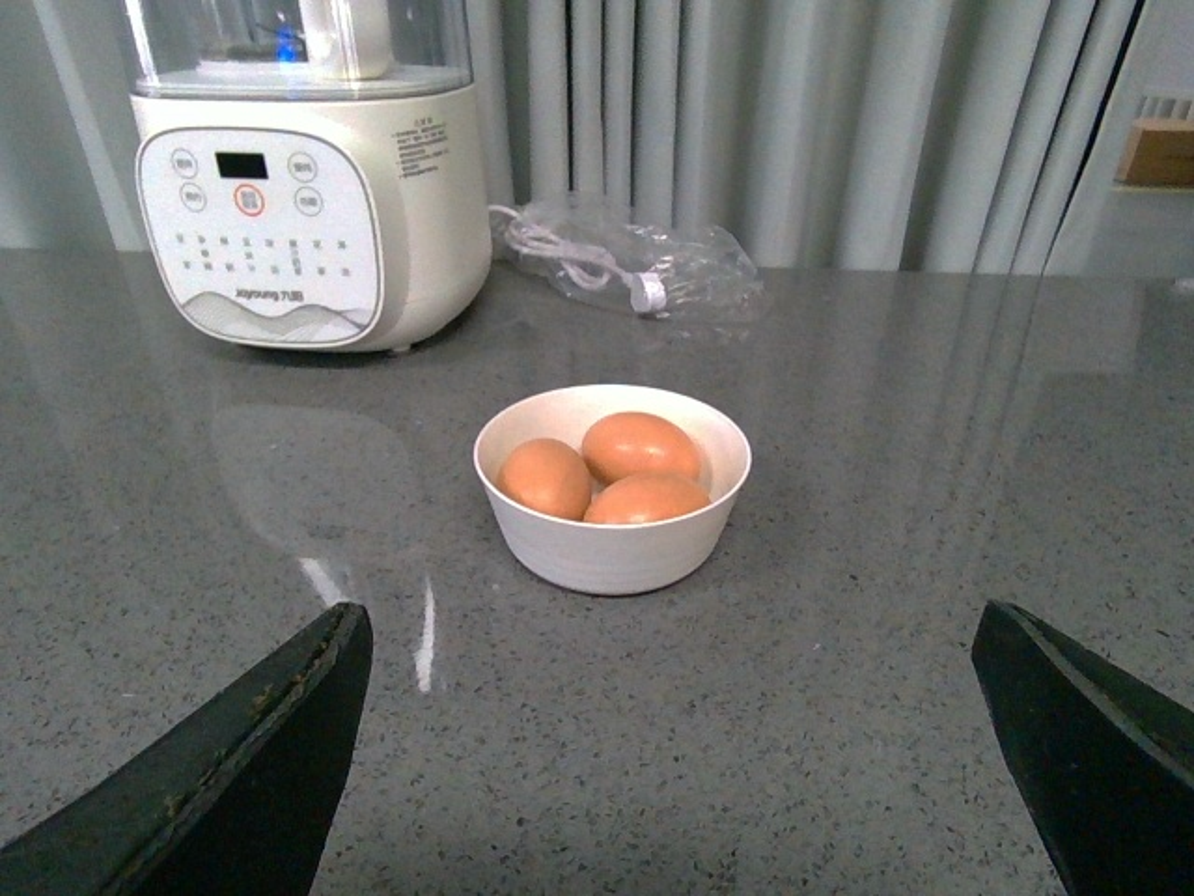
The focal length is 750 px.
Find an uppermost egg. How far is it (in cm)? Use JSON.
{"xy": [627, 443], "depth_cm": 34.1}
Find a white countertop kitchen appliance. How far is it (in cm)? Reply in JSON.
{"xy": [312, 178], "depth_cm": 42.3}
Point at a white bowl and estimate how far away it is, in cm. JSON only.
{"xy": [590, 559], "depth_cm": 28.6}
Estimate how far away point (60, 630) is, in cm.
29.0
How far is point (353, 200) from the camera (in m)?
0.429
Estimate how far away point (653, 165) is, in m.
0.670
